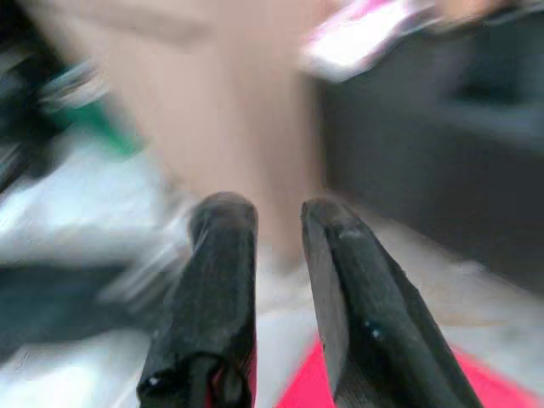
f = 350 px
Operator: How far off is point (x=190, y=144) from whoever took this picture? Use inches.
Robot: 29 inches
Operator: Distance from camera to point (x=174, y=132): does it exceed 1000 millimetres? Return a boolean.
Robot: false
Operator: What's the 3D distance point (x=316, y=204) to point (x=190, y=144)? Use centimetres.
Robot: 69 centimetres
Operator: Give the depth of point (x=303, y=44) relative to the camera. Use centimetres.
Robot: 54 centimetres
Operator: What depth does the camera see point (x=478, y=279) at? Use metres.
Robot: 0.87 metres
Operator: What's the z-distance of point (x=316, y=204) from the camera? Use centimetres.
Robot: 9 centimetres
